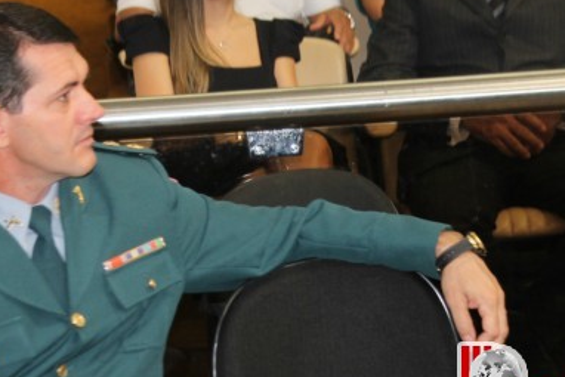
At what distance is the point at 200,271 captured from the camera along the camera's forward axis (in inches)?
91.4

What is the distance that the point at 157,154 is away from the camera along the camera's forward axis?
8.91 feet

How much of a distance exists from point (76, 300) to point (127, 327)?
105 millimetres

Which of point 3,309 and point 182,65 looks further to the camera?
point 182,65

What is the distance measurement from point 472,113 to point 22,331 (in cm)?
103

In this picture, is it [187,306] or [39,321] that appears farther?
[187,306]

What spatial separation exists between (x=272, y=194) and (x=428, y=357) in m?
0.43

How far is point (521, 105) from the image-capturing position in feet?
9.07

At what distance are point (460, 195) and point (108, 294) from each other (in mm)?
915

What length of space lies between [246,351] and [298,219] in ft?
0.75

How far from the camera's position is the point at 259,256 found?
7.64ft

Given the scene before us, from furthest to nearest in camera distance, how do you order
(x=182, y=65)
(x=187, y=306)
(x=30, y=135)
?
(x=182, y=65) > (x=187, y=306) > (x=30, y=135)

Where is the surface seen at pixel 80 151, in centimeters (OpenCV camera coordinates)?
(-30, -5, 217)

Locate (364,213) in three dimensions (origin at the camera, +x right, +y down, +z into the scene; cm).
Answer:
(13, 4, 234)

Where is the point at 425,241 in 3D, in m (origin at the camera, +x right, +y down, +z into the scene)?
(0.22, 0.08, 2.30)

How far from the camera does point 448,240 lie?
91.2 inches

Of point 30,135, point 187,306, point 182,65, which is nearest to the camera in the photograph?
point 30,135

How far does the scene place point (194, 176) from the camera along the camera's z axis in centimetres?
274

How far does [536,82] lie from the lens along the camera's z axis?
8.92ft

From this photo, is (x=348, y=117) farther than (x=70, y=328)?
Yes

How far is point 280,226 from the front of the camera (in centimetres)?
233

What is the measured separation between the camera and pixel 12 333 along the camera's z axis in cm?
216

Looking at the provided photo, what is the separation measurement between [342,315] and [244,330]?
153 mm
